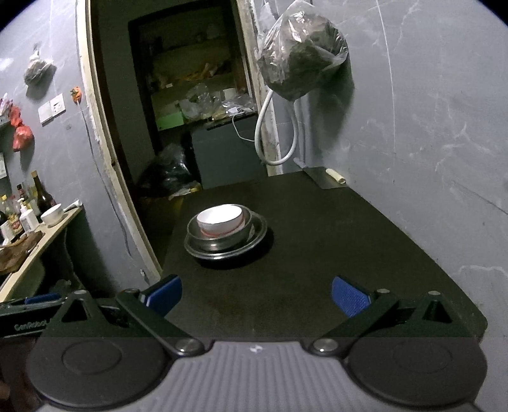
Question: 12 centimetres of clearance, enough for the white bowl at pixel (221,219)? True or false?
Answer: True

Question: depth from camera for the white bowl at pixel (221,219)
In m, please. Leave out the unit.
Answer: 0.422

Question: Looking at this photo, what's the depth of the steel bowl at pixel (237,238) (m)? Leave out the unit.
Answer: 0.421

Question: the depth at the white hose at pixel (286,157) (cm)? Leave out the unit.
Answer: 93.7

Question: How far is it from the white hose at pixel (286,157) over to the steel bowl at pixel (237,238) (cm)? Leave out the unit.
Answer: 60.9

